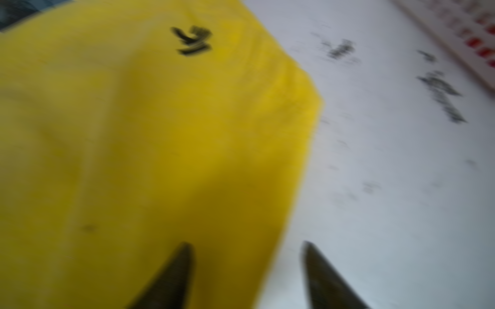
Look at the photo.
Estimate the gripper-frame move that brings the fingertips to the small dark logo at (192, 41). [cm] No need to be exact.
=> left by 4, up by 10, forward by 11
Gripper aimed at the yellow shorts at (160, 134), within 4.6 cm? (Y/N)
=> N.
